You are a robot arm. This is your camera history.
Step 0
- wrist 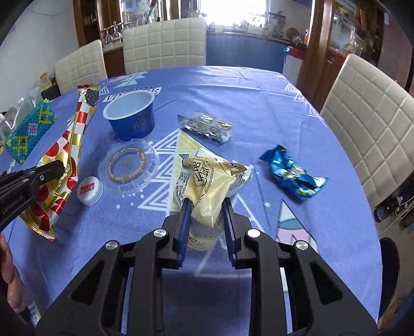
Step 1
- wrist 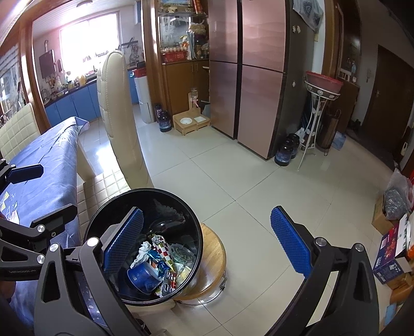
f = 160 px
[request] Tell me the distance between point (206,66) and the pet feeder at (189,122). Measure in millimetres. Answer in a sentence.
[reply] It's about 733mm.
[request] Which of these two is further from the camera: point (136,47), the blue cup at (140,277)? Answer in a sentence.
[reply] That's point (136,47).
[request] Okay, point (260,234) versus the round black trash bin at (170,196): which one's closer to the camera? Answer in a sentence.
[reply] The round black trash bin at (170,196) is closer.
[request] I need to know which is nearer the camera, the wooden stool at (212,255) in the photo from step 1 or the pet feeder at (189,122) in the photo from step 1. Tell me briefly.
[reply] Looks like the wooden stool.
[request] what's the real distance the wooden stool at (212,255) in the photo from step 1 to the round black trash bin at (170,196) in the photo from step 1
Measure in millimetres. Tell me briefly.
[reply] ~289mm
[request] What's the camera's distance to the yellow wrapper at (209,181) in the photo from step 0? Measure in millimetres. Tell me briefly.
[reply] Close to 115mm.
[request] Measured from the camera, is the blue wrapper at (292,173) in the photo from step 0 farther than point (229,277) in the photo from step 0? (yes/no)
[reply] yes
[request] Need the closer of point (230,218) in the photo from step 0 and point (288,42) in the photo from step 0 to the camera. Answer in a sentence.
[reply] The closer one is point (230,218) in the photo from step 0.
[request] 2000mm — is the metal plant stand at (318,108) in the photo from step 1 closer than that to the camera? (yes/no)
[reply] yes
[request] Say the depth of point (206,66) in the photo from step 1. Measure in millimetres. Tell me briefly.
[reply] 1648mm.
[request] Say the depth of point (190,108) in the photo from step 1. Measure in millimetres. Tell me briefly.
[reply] Approximately 1857mm.
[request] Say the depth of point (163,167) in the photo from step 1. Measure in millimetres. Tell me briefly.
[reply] Maybe 1357mm.
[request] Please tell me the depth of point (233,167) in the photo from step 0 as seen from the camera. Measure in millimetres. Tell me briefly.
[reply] About 122mm.
